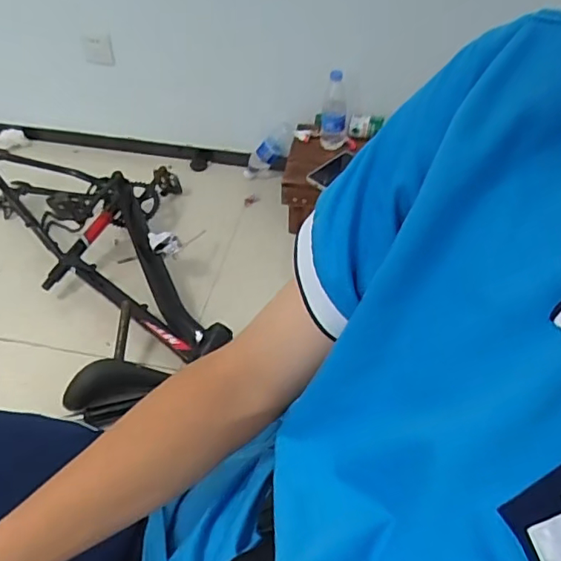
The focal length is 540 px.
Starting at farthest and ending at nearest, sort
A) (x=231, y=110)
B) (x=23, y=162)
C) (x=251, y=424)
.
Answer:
(x=231, y=110), (x=23, y=162), (x=251, y=424)

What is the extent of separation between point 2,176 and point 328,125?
2.868ft

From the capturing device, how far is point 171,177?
61.96 inches

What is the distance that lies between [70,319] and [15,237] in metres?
0.362

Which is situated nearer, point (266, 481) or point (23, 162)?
point (266, 481)

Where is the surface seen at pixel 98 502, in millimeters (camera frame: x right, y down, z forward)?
(-121, 148, 358)

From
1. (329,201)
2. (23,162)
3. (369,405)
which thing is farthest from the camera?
(23,162)

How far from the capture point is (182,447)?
377 mm

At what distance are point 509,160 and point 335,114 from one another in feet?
4.205

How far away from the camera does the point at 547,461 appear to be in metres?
0.228

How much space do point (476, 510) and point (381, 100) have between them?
143.1cm

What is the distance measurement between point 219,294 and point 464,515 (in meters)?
1.061

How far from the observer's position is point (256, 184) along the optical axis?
5.498ft

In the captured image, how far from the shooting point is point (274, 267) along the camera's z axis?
4.579 ft

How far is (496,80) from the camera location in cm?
24.5

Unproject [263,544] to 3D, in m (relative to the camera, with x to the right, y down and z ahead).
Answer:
(-0.011, 0.170, 0.347)

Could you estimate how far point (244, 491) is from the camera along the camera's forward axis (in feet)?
1.337

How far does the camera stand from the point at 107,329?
1.302 m

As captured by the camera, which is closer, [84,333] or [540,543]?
[540,543]

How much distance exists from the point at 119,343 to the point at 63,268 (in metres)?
0.276

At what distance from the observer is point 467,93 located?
0.828ft

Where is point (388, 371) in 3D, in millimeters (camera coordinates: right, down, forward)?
(59, 50, 294)

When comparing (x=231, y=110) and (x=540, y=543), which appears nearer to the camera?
(x=540, y=543)
